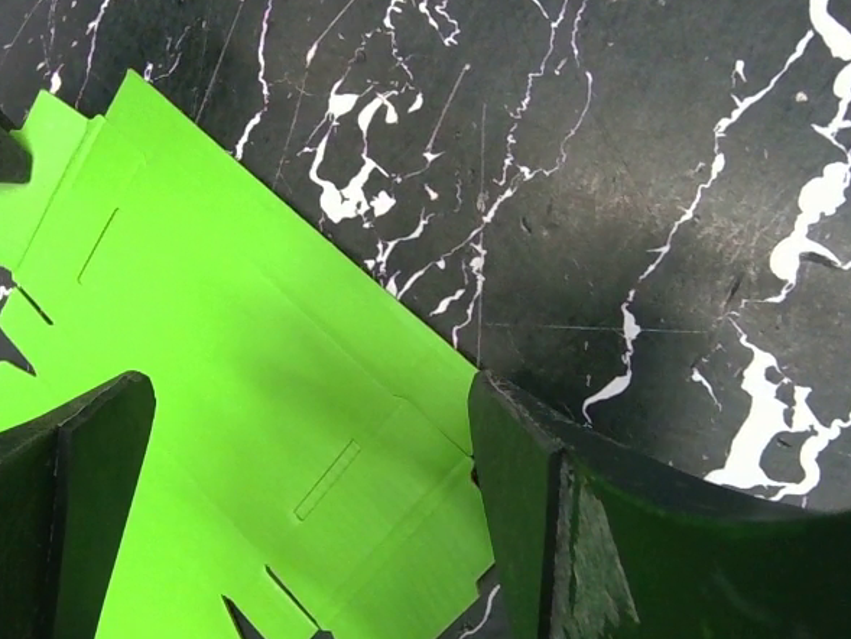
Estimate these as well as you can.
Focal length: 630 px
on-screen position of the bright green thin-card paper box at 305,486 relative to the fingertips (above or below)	below
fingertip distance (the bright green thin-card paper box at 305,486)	70 mm
